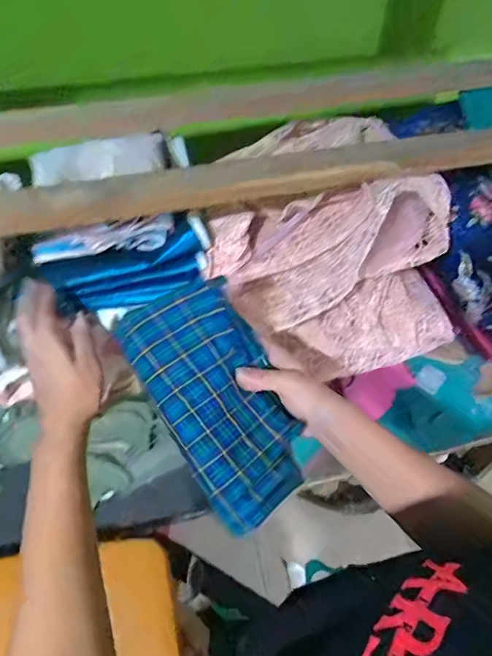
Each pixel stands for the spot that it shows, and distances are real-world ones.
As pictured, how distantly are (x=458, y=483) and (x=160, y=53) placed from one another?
1172 millimetres

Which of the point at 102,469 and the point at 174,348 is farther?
the point at 102,469

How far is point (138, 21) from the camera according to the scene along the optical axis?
111.0 cm

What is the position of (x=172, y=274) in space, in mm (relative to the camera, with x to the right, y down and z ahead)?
(-77, -56, 498)

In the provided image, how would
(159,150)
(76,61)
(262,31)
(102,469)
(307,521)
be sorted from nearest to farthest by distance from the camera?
(159,150)
(102,469)
(262,31)
(76,61)
(307,521)

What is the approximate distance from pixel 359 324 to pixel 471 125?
348mm

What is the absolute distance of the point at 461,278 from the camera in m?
0.581

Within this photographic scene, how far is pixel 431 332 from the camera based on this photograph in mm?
569

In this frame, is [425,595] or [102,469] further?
[102,469]

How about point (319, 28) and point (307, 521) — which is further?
point (307, 521)

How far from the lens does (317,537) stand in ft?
4.236

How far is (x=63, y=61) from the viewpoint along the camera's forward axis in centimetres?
113.0

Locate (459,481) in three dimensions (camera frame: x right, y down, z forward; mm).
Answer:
(181, 130, 404)

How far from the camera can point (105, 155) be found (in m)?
0.504

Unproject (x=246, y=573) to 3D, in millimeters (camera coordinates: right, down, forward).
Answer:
(1, 625, 1211)

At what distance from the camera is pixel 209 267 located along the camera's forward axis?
0.515 metres

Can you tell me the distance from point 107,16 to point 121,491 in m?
1.045

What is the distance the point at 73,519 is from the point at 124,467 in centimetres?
41.7

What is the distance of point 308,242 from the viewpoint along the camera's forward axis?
0.536 metres

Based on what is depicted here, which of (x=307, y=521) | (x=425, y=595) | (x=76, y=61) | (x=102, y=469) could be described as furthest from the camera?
(x=307, y=521)

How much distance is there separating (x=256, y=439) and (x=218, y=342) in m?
0.084

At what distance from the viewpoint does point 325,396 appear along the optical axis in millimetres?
412

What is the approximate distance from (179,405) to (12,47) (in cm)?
105.3
